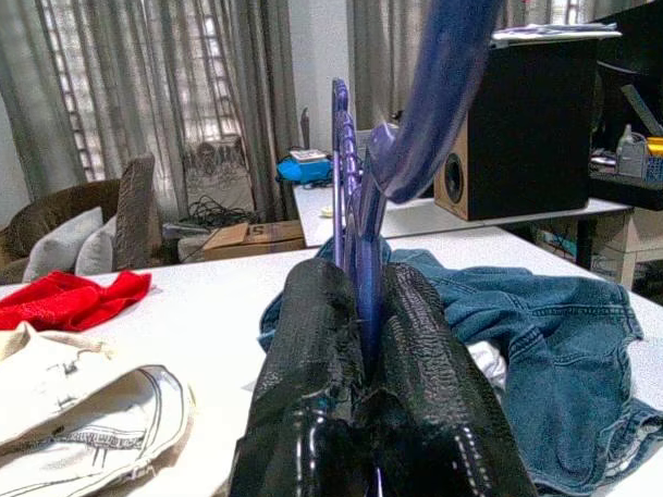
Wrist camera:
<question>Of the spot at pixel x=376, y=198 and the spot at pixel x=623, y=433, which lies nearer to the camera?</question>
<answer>When the spot at pixel x=376, y=198 and the spot at pixel x=623, y=433 are compared by distance to the camera, the closer is the spot at pixel x=376, y=198.</answer>
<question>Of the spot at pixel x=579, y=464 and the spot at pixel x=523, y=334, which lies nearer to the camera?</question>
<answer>When the spot at pixel x=579, y=464 and the spot at pixel x=523, y=334 are compared by distance to the camera, the closer is the spot at pixel x=579, y=464.</answer>
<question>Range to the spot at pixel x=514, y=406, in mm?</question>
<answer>The distance between the lens and the spot at pixel x=514, y=406 is 332mm.</answer>
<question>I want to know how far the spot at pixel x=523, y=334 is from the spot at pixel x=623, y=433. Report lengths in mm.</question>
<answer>The estimated distance from the spot at pixel x=623, y=433 to the spot at pixel x=523, y=334 is 89mm.</answer>
